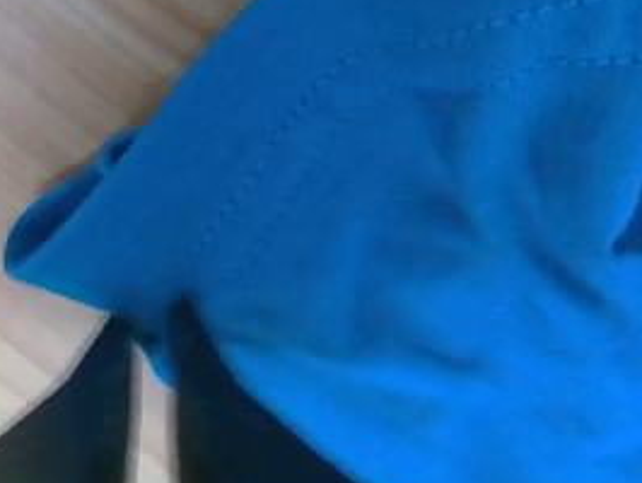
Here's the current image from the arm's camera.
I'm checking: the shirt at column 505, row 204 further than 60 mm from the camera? Yes
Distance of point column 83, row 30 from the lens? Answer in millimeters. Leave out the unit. 123
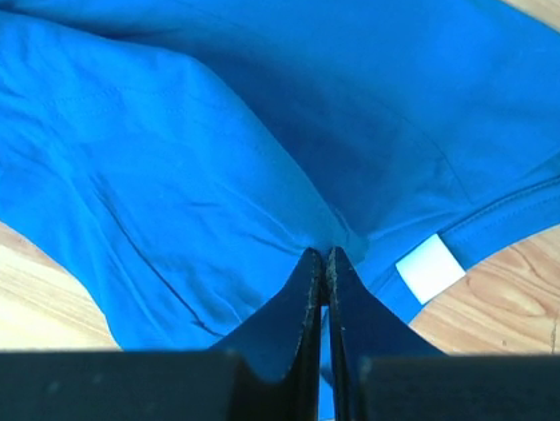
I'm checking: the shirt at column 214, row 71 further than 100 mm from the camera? Yes
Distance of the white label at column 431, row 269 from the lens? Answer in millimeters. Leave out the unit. 240
